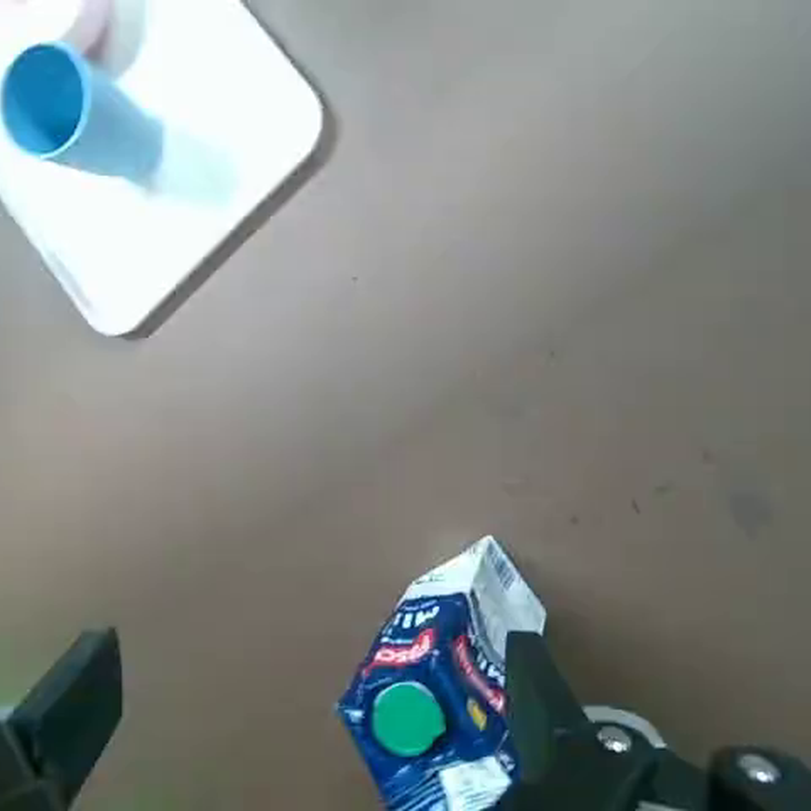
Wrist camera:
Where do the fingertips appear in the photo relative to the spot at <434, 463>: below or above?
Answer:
Below
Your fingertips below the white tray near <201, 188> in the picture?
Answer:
Yes
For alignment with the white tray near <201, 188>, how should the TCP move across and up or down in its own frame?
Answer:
11.4 cm to the left, 18.7 cm up
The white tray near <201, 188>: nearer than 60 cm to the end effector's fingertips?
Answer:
Yes
